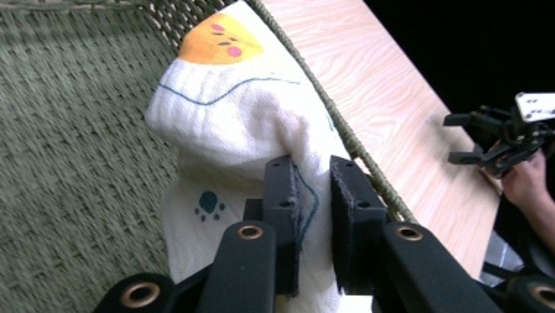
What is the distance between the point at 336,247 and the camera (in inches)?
3.44

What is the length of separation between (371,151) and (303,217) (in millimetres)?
356

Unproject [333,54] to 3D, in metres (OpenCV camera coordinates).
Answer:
(0.086, -0.157, 0.493)

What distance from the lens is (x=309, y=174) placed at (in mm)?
97

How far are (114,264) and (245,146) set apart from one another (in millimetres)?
149

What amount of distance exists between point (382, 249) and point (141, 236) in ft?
0.636

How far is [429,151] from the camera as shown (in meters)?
0.522

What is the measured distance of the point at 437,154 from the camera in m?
0.531

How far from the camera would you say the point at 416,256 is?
0.207 ft

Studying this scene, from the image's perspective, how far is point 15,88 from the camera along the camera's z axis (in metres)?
0.223

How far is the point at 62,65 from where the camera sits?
248 millimetres

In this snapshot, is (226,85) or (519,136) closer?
(226,85)

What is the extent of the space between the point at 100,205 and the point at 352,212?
199 mm

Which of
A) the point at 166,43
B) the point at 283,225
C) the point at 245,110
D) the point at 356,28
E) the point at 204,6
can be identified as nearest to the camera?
the point at 283,225

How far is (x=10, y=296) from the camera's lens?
173mm

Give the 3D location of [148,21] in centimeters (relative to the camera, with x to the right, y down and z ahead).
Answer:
(-12.5, -13.2, 31.2)

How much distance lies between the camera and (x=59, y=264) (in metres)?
0.190

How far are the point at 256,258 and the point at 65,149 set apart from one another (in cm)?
21.5

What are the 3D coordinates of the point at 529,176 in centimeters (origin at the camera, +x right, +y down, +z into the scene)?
(43.4, 3.4, 53.6)

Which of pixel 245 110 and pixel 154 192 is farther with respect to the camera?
pixel 154 192

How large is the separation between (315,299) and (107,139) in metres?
0.210

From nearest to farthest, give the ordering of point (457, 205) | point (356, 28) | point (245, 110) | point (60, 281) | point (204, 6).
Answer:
point (245, 110), point (60, 281), point (204, 6), point (457, 205), point (356, 28)

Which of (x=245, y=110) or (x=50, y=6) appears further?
(x=50, y=6)
